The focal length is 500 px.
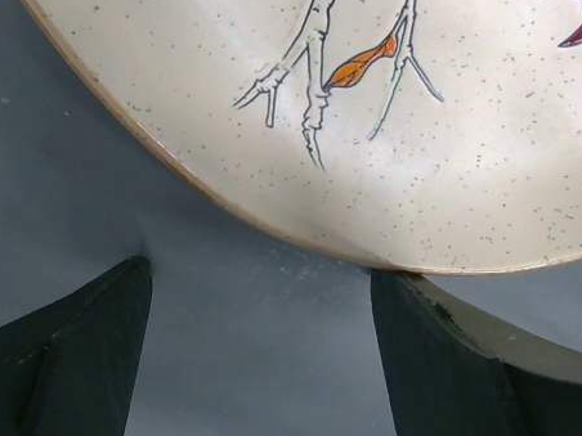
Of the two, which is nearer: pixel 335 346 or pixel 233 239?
pixel 233 239

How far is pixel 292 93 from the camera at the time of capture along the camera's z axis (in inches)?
4.15

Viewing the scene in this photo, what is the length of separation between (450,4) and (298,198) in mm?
51

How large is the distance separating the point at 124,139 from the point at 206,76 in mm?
37

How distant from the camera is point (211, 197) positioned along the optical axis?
11.1 centimetres

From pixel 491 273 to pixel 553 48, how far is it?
5.3 cm

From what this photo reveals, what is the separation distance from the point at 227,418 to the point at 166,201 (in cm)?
9.0

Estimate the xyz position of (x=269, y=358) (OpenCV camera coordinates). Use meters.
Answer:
(-0.007, 0.046, 0.167)

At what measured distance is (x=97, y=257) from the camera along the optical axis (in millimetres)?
144

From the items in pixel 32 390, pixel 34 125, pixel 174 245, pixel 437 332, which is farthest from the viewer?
pixel 174 245

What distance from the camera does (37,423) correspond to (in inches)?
2.96

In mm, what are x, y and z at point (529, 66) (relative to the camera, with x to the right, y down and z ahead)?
(51, -32, 109)

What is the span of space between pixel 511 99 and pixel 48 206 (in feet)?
0.39

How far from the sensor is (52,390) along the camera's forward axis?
0.08 m

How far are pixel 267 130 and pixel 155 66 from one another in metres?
0.03

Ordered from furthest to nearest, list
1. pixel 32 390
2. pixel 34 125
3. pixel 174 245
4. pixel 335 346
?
1. pixel 335 346
2. pixel 174 245
3. pixel 34 125
4. pixel 32 390

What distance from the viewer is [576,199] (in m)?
0.12

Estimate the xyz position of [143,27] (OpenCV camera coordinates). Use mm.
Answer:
(-29, -37, 95)

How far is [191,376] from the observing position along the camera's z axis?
17.0 centimetres

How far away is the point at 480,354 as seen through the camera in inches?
3.13

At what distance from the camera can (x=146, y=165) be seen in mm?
130

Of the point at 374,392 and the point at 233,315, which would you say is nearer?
the point at 233,315

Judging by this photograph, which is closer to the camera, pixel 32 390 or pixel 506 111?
pixel 32 390
